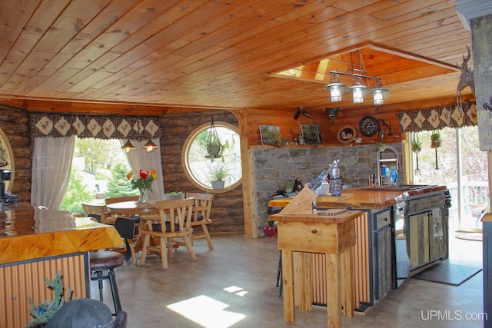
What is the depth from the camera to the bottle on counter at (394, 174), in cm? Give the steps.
Edges: (394, 166), (394, 185)
Actual size across the view ≈ 22.0 cm
Apparent size = 185 − 166 = 19 px
Focal length ≈ 420 px
Depth = focal length × actual size ÷ apparent size = 420 × 22.0 ÷ 19 = 486.3 cm
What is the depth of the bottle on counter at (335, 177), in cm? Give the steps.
Edges: (333, 160), (336, 196)
Actual size across the view ≈ 33.5 cm
Apparent size = √((336 − 333)² + (196 − 160)²) = 36 px
Depth = focal length × actual size ÷ apparent size = 420 × 33.5 ÷ 36 = 390.8 cm
